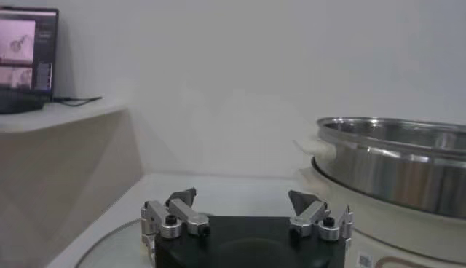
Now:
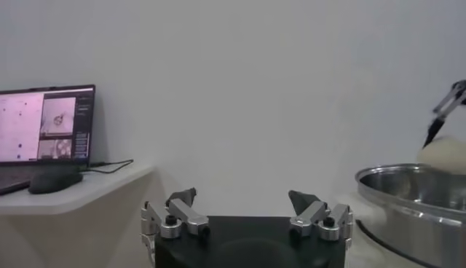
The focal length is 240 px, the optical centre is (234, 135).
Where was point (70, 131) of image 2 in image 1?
[30, 59]
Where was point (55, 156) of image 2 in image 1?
[14, 85]
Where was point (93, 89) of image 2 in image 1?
[56, 14]
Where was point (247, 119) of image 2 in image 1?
[224, 65]
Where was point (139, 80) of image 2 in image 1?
[110, 10]
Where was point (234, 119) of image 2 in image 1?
[209, 63]
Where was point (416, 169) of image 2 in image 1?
[374, 122]
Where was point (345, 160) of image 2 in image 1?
[315, 115]
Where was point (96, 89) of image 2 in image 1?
[60, 15]
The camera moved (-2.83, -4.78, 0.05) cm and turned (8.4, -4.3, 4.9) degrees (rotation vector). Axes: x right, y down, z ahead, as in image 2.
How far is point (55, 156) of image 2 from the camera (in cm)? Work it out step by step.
In image 1: (14, 85)
Lens distortion: small
With the camera's turn undone = (14, 85) rotated by (-8.4, 4.3, -4.9) degrees = (46, 139)
Shift in y = 139 − 156 = -17 px
Pixels from centre = 139 − 135 = 4 px
Depth = (focal length × move down − pixels from centre × move ahead) ÷ shift = (240 × (-4.78) − 4 × 0.05) ÷ (-17) = (-1147.2 − 0.2) ÷ (-17) = -1147.4 ÷ (-17) = 67.5 cm
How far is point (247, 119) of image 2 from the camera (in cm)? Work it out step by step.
In image 1: (224, 65)
Lens distortion: small
With the camera's turn undone = (224, 65) rotated by (-8.4, 4.3, -4.9) degrees = (238, 102)
Shift in y = 102 − 119 = -17 px
Pixels from centre = 102 − 135 = -33 px
Depth = (focal length × move down − pixels from centre × move ahead) ÷ shift = (240 × (-4.78) − (-33) × 0.05) ÷ (-17) = (-1147.2 − (-1.65)) ÷ (-17) = -1145.55 ÷ (-17) = 67.4 cm
